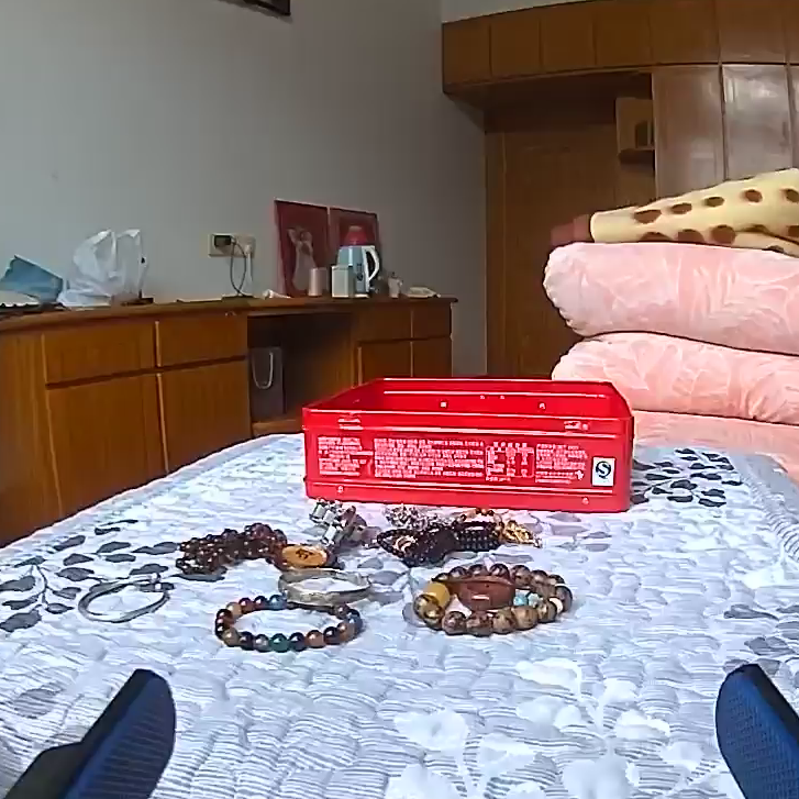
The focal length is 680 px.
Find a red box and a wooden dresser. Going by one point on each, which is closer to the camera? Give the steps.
Red box: pixel (473, 442), depth ≈ 47.4 cm
Wooden dresser: pixel (93, 402), depth ≈ 164.2 cm
Depths: 47.4 < 164.2
Answer: red box
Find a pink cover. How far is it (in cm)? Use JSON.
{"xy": [698, 293], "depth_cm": 109.8}
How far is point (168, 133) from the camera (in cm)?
218.3
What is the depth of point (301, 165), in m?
2.844
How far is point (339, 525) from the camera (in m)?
0.395
